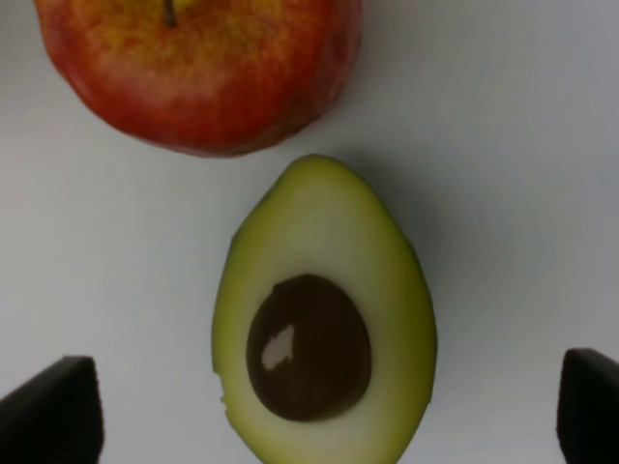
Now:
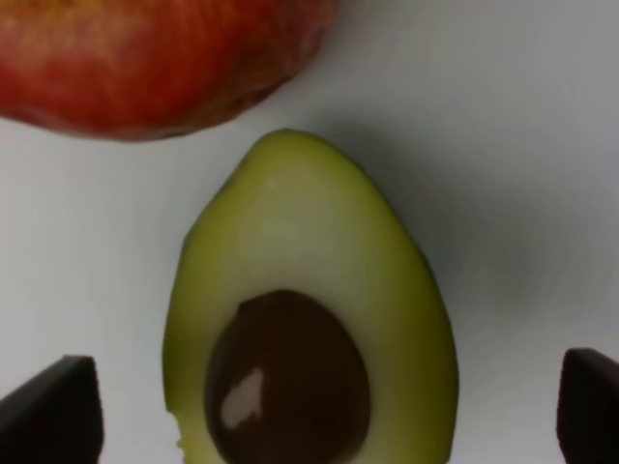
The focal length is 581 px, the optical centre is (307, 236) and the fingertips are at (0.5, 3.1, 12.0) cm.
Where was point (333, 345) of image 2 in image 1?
[343, 314]
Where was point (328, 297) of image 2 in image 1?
[341, 280]
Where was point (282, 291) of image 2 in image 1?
[307, 275]
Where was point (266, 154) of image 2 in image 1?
[297, 173]
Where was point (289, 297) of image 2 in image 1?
[312, 279]
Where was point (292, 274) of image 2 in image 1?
[315, 263]
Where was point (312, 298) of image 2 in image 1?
[330, 281]
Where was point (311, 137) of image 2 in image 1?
[333, 161]
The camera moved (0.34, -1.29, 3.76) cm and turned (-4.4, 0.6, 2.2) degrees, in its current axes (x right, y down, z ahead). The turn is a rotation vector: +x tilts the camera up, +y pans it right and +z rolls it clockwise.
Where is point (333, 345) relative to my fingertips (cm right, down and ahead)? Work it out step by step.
Same point in image 1: (343, 314)
Lens distortion: small
Corrected for the turn = (343, 314) rotated by (4.4, -0.6, -2.2) degrees = (339, 268)
Shift in y = 268 - 345 = -77 px
Pixels from centre = 268 - 236 = 32 px
Depth = (focal length * move down - pixels from centre * move ahead) / shift = (581 * (-1.29) - 32 * 3.76) / (-77) = (-749.49 - 120.32) / (-77) = -869.81 / (-77) = 11.3 cm
Right of the camera = (x - centre x) * depth / focal length = (333 - 307) * 11.3 / 581 = 0.5 cm
Down from the camera = (y - centre y) * depth / focal length = (345 - 236) * 11.3 / 581 = 2.1 cm
Offset = (right, down, depth) - fingertips = (0.5, 2.1, 11.3) - (0.5, 3.1, 12.0) = (0.0, -1.0, -0.7) cm
Between the fingers? maybe
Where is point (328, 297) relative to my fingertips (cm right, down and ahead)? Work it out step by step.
Same point in image 1: (341, 280)
Lens distortion: small
Corrected for the turn = (341, 280) rotated by (4.4, -0.6, -2.2) degrees = (336, 234)
Shift in y = 234 - 297 = -63 px
Pixels from centre = 234 - 236 = -2 px
Depth = (focal length * move down - pixels from centre * move ahead) / shift = (581 * (-1.29) - (-2) * 3.76) / (-63) = (-749.49 - (-7.52)) / (-63) = -741.97 / (-63) = 11.8 cm
Right of the camera = (x - centre x) * depth / focal length = (328 - 307) * 11.8 / 581 = 0.4 cm
Down from the camera = (y - centre y) * depth / focal length = (297 - 236) * 11.8 / 581 = 1.2 cm
Offset = (right, down, depth) - fingertips = (0.4, 1.2, 11.8) - (0.5, 3.1, 12.0) = (-0.1, -1.9, -0.2) cm
Between the fingers? maybe
